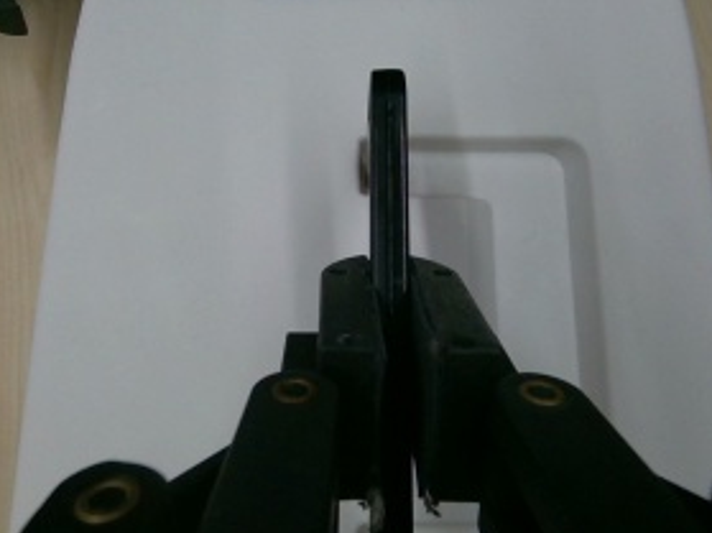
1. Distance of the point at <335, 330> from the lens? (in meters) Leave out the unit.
0.080
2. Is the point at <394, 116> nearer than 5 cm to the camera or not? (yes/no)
no
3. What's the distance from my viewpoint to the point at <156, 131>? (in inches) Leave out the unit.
6.6
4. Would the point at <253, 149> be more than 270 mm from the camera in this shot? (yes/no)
no
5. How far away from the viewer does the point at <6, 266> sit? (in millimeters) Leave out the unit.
286
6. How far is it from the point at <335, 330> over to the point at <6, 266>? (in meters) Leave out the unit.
0.276
